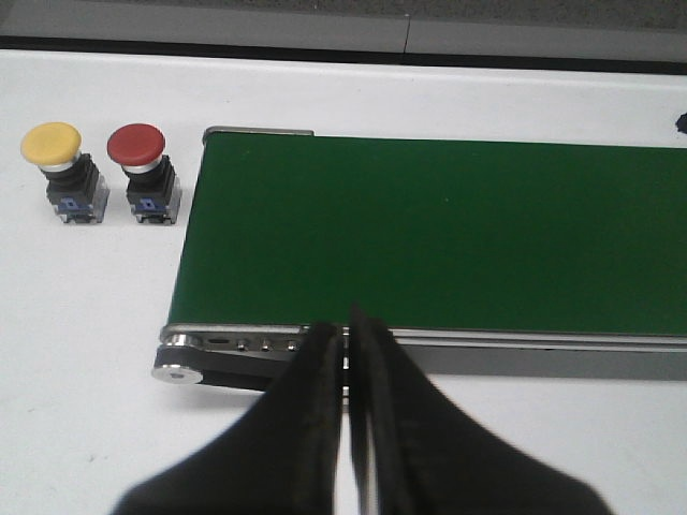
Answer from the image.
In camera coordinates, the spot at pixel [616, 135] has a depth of 0.502 m.
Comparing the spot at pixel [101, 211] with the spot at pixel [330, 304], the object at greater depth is the spot at pixel [101, 211].
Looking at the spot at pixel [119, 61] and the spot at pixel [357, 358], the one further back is the spot at pixel [119, 61].
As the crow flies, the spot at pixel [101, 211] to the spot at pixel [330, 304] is 0.218 m.
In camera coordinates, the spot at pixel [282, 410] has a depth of 0.075 m.
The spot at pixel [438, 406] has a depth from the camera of 0.076 m.
